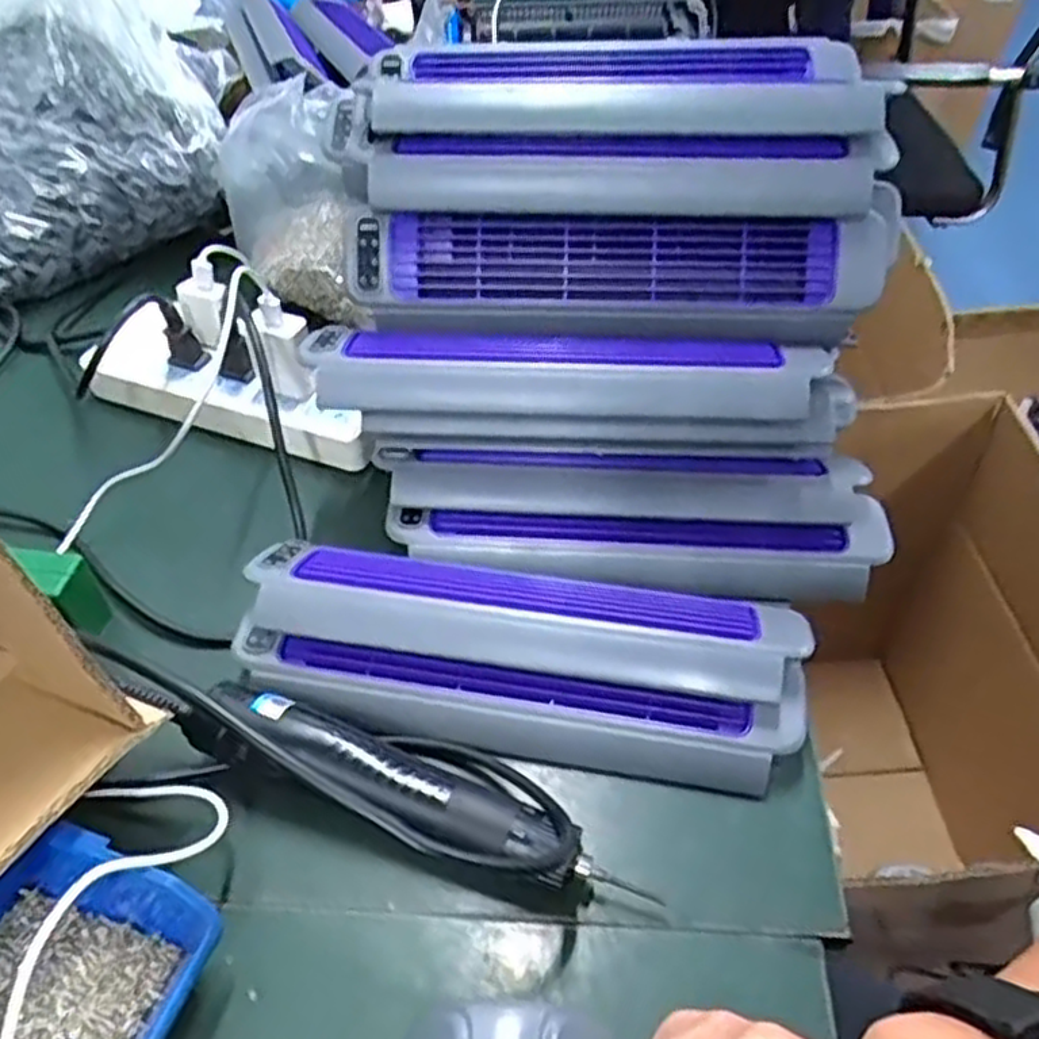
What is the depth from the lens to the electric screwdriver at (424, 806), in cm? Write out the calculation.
Edges: (184, 699), (660, 903)
Real size across the view ≈ 24.8 cm
Size in the image = √((660 − 184)² + (903 − 699)²) = 518 px
Focal length ≈ 890 px
Distance from the camera = focal length × real size ÷ size in the image = 890 × 24.8 ÷ 518 = 42.6 cm
